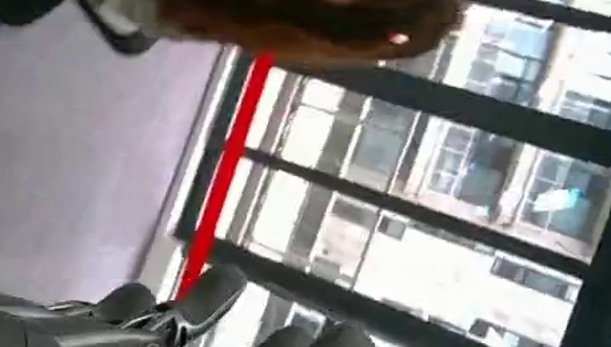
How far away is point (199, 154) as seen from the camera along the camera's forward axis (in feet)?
12.546

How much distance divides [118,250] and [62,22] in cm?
151.3

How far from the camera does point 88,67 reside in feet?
7.640

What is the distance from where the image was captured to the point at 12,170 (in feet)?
6.621

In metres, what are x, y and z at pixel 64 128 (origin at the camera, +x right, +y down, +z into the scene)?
(-1.007, -0.187, 2.292)

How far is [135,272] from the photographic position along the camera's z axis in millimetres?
3515

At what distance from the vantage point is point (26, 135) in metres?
2.034

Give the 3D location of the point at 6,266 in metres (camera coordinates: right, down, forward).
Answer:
(-1.183, 0.370, 2.141)

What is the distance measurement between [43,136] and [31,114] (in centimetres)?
14.3

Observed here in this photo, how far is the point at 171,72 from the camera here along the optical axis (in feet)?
10.406

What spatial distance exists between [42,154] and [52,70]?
1.117 ft

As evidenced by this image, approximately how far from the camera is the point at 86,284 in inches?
114.32

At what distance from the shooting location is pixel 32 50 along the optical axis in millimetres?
1941

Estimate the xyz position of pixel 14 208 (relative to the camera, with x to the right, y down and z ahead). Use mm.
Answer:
(-1128, 139, 2098)

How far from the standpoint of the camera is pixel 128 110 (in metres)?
2.794
